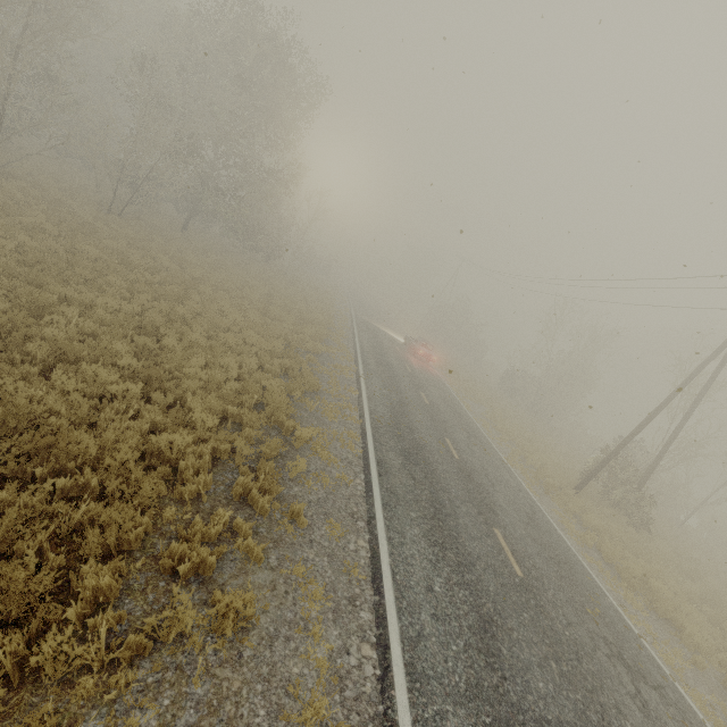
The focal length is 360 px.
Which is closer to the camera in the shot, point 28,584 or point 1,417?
point 28,584

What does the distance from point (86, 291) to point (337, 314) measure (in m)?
19.9

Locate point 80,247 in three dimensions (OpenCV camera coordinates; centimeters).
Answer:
(-992, -408, 1273)

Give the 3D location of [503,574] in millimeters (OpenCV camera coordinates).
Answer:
(3112, 4674, 8062)

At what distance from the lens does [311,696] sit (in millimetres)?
4301

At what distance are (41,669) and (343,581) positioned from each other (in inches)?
151

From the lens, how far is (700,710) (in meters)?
7.68

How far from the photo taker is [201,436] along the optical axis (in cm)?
754

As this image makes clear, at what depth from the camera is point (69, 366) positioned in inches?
286

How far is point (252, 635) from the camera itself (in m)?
4.59

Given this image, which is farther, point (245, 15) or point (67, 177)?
point (67, 177)

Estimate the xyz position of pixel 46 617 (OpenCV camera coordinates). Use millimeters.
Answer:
(-3395, 2715, 3887)

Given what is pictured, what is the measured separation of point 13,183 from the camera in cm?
1606

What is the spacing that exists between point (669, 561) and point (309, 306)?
23109 millimetres

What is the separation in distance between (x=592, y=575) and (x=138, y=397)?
12899 mm

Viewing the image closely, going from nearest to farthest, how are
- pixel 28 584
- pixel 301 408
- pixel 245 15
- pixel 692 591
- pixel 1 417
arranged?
pixel 28 584 → pixel 1 417 → pixel 301 408 → pixel 692 591 → pixel 245 15

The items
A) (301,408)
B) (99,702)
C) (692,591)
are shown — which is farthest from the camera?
(692,591)

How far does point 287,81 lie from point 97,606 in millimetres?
29178

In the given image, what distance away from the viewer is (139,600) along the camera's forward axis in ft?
14.3

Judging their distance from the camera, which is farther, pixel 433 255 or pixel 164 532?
pixel 433 255

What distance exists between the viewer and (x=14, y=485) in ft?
15.1

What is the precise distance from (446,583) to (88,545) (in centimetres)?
589
